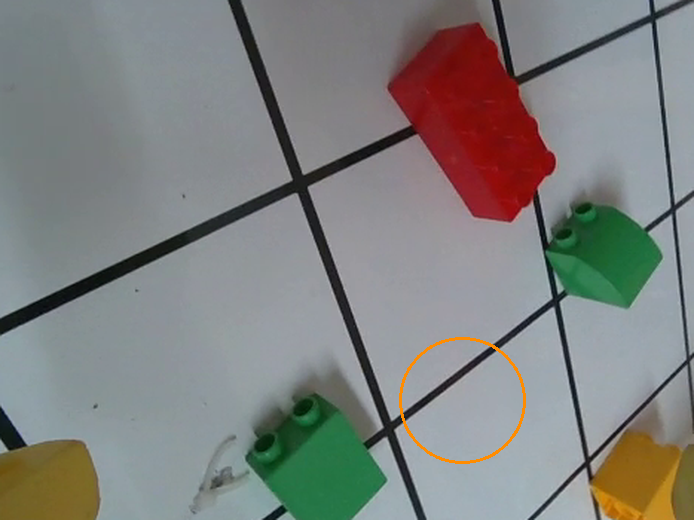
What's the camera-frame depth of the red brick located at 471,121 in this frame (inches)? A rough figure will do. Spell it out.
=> eight inches
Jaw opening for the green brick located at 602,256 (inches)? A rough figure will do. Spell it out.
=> two inches
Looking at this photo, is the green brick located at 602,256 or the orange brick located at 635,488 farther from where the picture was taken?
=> the orange brick
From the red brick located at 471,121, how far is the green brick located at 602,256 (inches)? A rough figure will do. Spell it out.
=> four inches
